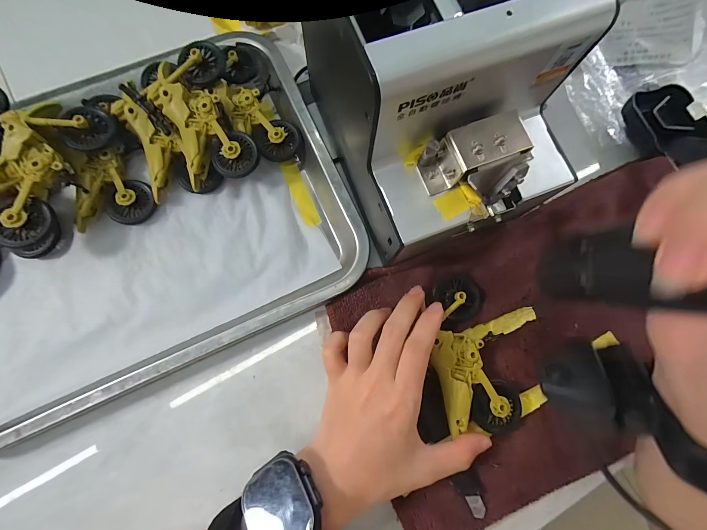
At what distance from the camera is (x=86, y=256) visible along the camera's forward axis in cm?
25.1

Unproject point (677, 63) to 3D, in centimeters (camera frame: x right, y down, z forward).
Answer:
(31.6, -19.6, 29.8)

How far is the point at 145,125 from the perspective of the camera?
25.6cm

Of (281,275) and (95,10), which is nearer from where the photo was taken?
(281,275)

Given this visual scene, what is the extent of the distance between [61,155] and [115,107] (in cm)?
5.6

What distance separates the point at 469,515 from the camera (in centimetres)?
21.8

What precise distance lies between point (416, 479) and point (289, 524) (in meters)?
0.083

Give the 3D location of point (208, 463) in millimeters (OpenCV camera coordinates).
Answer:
(-110, 151, 234)

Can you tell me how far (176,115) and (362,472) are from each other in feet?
0.980

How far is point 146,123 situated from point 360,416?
11.24 inches

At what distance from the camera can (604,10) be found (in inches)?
5.81

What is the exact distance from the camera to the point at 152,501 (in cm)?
23.4

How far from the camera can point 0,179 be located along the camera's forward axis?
218 millimetres

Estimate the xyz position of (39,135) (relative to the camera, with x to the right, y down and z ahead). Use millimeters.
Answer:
(-233, -96, 228)

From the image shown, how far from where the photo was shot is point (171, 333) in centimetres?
24.3

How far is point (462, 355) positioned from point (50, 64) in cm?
50.7

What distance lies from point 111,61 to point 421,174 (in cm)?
44.6

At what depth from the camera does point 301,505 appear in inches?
7.00

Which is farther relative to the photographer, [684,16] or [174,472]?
[684,16]

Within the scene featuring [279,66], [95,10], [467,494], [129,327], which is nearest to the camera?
[467,494]

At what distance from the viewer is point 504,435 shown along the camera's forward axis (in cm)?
22.9

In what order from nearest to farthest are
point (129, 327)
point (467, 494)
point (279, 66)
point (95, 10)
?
point (467, 494) < point (129, 327) < point (279, 66) < point (95, 10)

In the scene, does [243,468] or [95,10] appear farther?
[95,10]
